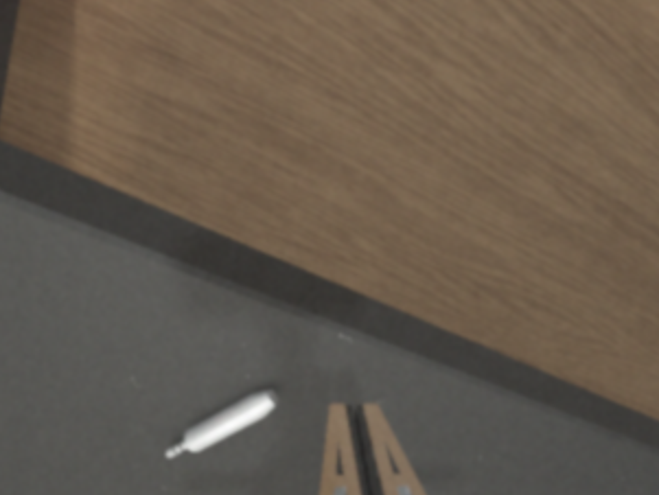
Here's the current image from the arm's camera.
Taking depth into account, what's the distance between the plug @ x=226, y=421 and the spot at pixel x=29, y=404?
2.9 inches

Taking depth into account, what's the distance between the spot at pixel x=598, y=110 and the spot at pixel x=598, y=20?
7.7 inches

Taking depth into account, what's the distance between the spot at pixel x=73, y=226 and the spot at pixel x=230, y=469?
5.0 inches

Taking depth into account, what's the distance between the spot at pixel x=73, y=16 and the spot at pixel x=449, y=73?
30.7 inches

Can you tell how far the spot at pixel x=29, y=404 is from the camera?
6.0 inches

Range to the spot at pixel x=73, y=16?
33.4 inches

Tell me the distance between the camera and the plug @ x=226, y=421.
6.2 inches

